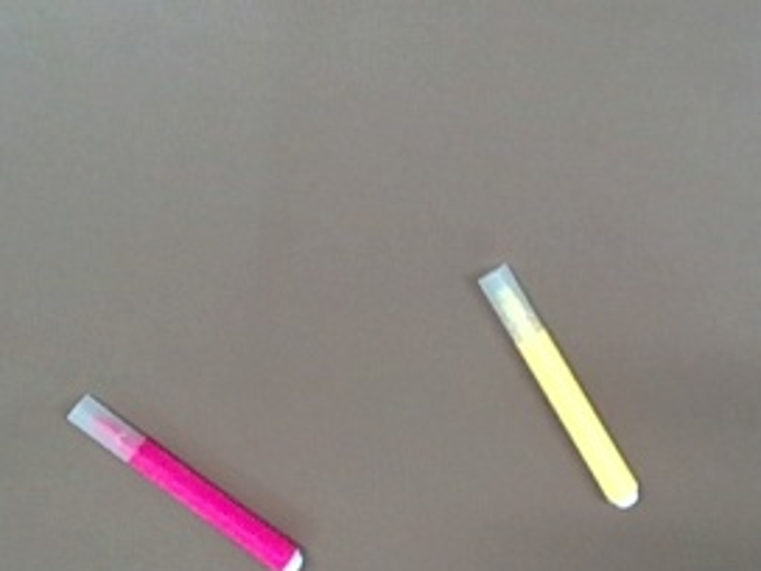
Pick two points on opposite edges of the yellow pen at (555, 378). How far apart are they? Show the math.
Actual size ≈ 13.2 cm
Edge pixels: (493, 272), (631, 506)
Size in pixels = √((631 − 493)² + (506 − 272)²) = 272 px
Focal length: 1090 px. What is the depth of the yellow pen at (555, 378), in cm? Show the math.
Depth = focal length × actual size / size in pixels = 1090 × 13.2 / 272 = 52.9 cm
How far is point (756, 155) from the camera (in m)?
0.485
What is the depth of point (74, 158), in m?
0.488
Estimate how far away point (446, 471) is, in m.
0.522
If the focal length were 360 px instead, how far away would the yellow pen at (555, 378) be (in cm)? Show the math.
Depth = focal length × actual size / size in pixels = 360 × 13.2 / 272 = 17.5 cm
